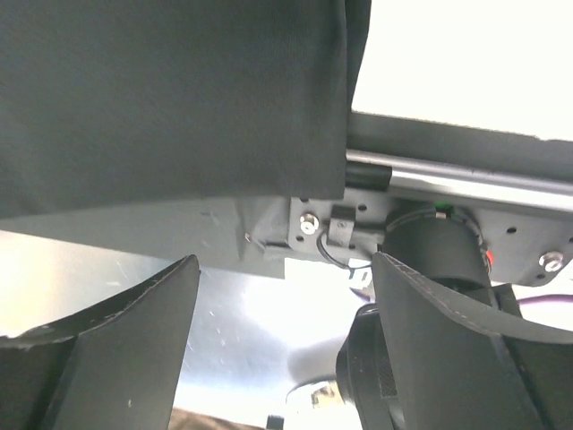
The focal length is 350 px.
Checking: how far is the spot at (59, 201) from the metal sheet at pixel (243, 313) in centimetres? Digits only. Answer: 20.2
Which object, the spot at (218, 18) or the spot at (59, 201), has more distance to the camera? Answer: spot at (59, 201)
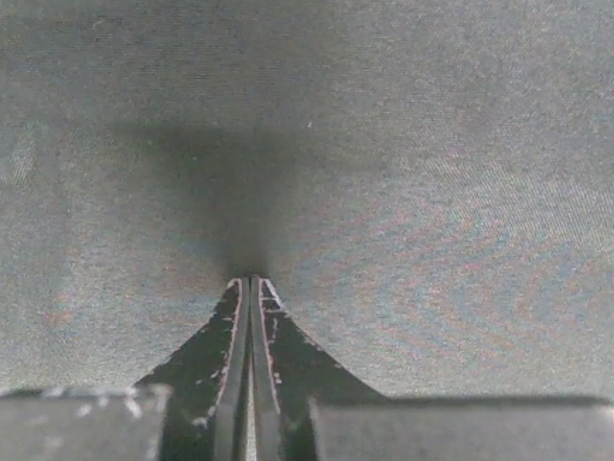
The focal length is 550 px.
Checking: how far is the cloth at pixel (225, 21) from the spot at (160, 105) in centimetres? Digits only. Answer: 2.3
